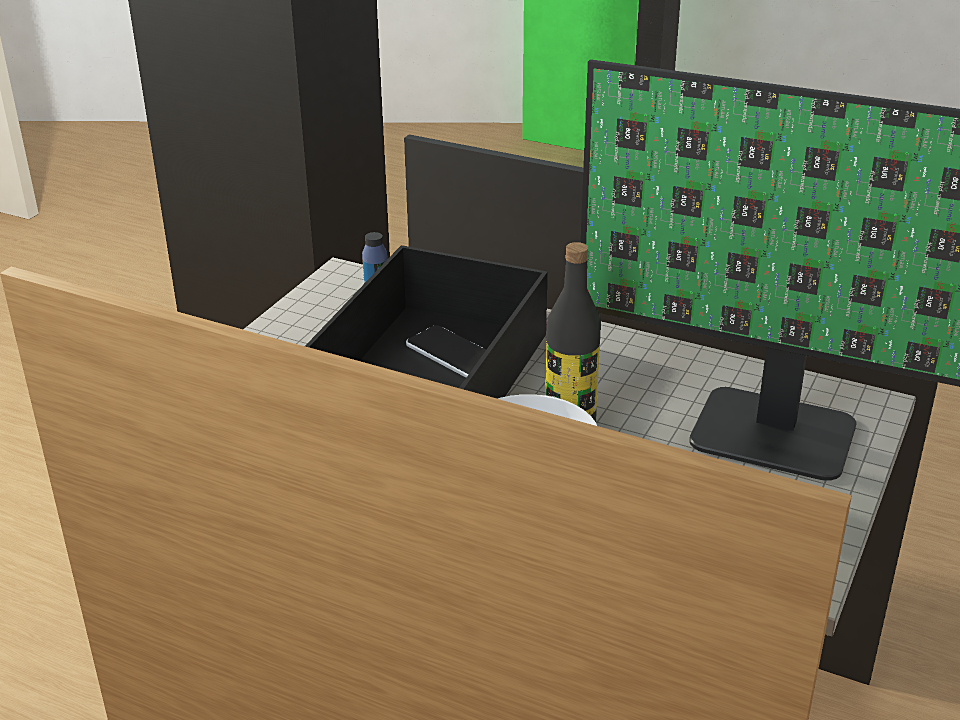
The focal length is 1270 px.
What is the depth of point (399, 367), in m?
2.023
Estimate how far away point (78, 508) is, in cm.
179.8
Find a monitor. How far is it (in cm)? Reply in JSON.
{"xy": [775, 239], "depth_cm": 170.5}
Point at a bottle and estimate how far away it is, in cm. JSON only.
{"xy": [574, 337], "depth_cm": 175.9}
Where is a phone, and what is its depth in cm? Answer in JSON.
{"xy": [447, 349], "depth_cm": 205.2}
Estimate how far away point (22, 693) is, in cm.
266.8
